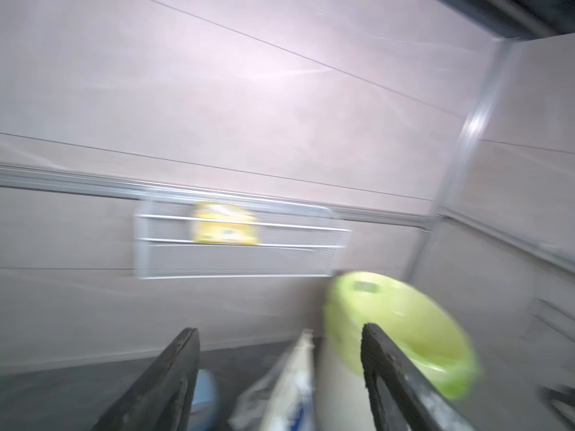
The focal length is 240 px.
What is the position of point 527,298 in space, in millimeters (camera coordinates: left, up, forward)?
(-593, -192, 628)

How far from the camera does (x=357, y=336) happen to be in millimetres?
446

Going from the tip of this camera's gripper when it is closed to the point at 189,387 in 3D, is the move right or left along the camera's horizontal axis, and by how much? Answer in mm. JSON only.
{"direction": "left", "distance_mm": 34}

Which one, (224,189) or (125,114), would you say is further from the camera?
(224,189)

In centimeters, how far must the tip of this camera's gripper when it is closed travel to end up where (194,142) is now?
48.1

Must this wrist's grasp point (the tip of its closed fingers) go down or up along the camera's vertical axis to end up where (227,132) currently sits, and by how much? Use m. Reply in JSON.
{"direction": "up", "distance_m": 0.215}

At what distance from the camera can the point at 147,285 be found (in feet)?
1.912

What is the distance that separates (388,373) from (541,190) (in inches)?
31.57

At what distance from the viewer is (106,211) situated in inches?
19.12

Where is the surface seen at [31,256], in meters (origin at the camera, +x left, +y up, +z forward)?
(0.518, -0.077, 0.471)

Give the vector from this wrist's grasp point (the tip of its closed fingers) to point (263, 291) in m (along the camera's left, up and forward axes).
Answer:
(0.068, -0.162, 0.622)

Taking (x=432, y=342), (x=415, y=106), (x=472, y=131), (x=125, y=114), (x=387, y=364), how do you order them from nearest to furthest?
(x=387, y=364)
(x=125, y=114)
(x=432, y=342)
(x=415, y=106)
(x=472, y=131)

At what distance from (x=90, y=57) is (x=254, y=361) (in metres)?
0.728

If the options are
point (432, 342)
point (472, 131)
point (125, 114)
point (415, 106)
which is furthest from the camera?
point (472, 131)

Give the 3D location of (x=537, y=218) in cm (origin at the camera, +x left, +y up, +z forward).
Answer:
(-61.5, -0.5, 61.8)

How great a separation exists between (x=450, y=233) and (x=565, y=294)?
10.90 inches

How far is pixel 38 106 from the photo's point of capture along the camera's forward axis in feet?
1.269

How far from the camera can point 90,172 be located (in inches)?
17.69

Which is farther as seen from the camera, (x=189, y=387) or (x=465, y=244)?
(x=465, y=244)

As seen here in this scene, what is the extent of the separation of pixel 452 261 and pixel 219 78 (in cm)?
83.3

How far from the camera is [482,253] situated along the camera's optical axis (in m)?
0.720

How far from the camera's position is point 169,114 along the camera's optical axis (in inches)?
18.05

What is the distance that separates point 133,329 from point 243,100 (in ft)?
1.947

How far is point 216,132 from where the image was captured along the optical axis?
502mm

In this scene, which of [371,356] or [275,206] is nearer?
[371,356]

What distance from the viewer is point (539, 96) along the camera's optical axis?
622 mm

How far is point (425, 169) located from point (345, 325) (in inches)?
21.98
